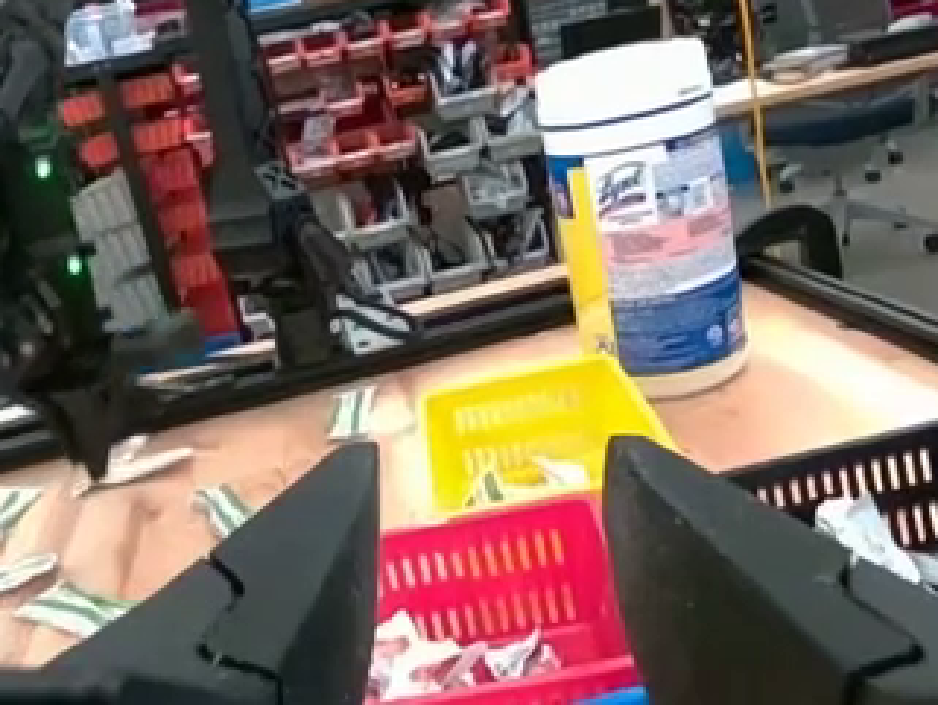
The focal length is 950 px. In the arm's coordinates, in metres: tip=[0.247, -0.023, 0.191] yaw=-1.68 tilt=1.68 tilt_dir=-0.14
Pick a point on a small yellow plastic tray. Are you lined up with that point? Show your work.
Small yellow plastic tray: pixel (544, 411)
Where the gripper would land if lowered vertically: below the picture
Gap right in the picture ≈ 0.038 m
Gap up in the picture ≈ 0.399 m
Picture right, in the arm's axes = (cos(yaw), sin(yaw)) = (cos(-1.68), sin(-1.68)) = (-0.109, -0.994)
Picture up, in the arm's axes = (-sin(yaw), cos(yaw)) = (0.994, -0.109)
Move = gap right · picture right + gap up · picture up = 0.038 · (-0.109, -0.994) + 0.399 · (0.994, -0.109) = (0.392, -0.081) m
Target = tip + move = (0.247, -0.023) + (0.392, -0.081) = (0.639, -0.104) m
Length of the move = √(0.392² + (-0.081)²) = 0.400 m
Lined up (within 0.02 m)? 0.400 ≥ 0.02, so no
